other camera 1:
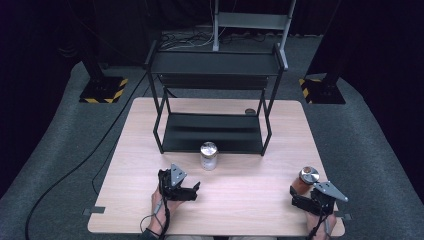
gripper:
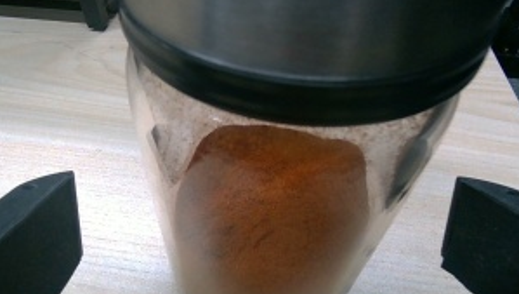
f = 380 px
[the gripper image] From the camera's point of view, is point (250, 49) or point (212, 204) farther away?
Point (212, 204)

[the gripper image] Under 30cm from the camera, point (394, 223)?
Yes

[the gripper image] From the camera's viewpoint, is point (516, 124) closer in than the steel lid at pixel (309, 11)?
No

